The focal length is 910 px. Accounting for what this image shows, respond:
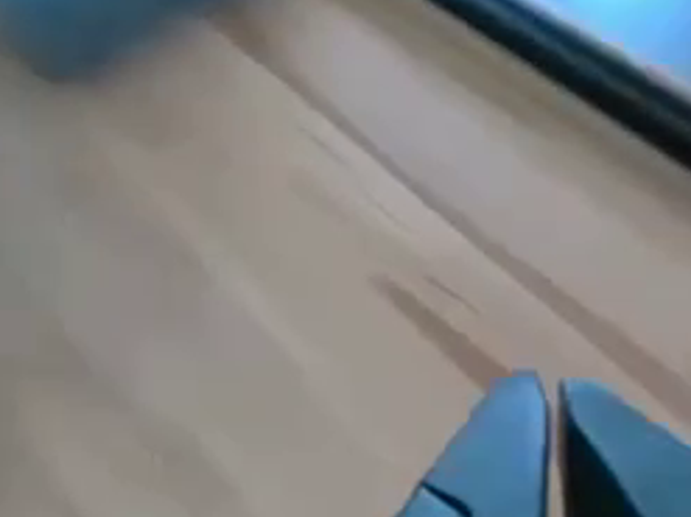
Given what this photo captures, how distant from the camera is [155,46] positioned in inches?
20.24

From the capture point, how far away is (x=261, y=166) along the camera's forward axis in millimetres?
438

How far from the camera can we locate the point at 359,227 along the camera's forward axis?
402 mm

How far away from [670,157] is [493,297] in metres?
0.11

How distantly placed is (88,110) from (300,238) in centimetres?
15.5

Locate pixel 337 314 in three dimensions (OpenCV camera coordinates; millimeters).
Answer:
(-2, 22, 373)

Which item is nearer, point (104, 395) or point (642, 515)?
point (642, 515)

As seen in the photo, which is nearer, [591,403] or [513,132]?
[591,403]

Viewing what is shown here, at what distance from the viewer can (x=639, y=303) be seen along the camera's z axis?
0.35 metres

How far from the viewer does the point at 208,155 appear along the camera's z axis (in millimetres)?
449

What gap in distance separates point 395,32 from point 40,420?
261mm

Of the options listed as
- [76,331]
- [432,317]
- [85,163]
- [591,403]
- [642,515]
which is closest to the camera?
[642,515]

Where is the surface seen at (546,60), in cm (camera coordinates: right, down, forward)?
(10.0, -9.8, 43.8)

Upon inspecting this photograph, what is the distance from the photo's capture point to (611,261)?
36.3 cm

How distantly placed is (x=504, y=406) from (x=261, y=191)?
342mm

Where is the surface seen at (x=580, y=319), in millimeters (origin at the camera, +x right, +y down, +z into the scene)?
(93, 24, 348)

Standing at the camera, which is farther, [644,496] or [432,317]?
[432,317]

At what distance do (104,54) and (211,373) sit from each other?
0.702 feet

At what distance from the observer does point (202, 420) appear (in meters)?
0.35

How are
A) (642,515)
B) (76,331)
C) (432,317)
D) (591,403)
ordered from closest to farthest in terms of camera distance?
(642,515)
(591,403)
(432,317)
(76,331)

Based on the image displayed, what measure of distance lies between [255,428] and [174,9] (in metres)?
0.26

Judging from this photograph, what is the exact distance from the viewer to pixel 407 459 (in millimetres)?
325

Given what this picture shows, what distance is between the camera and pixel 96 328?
39.2 centimetres
